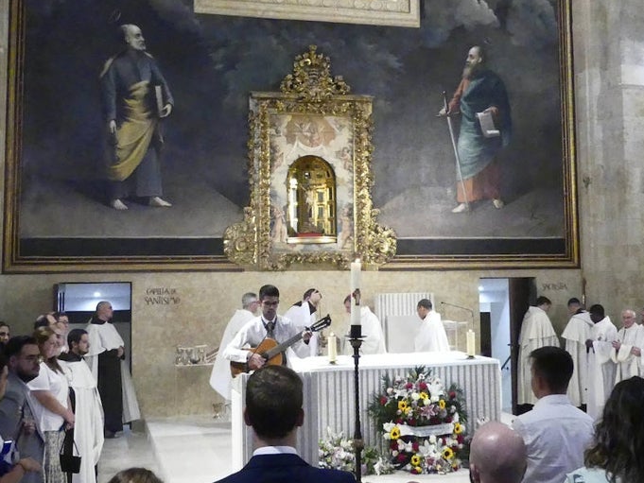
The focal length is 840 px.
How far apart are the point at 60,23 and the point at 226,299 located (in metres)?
4.85

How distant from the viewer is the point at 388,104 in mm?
13850

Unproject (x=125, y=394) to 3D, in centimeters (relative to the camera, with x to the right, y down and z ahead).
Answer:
(-274, 212, 1194)

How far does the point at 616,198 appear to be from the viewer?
1427cm

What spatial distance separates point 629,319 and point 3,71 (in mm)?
9684

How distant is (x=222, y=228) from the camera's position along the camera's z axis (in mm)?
13147

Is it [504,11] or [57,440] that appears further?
[504,11]

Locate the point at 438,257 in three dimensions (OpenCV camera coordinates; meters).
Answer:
(1.92, 0.26, 13.97)

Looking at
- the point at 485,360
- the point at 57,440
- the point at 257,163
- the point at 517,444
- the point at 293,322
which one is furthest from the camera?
the point at 257,163

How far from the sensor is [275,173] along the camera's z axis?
1333 cm

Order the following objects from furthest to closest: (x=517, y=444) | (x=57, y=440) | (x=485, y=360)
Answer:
(x=485, y=360) → (x=57, y=440) → (x=517, y=444)

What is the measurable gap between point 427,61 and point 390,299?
401 centimetres

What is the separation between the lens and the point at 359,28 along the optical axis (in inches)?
542

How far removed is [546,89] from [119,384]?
8.58 metres

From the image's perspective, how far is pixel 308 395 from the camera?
27.1ft

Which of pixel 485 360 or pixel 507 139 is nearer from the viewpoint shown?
pixel 485 360

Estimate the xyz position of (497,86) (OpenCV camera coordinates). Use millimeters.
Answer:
(3011, -2656, 14302)

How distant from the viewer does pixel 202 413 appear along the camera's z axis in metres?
12.8

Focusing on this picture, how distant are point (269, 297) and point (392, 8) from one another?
7.16 metres

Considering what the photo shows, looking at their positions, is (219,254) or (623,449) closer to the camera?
(623,449)

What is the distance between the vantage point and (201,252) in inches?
513

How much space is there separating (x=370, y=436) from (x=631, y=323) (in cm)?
532

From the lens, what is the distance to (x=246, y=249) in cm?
1316
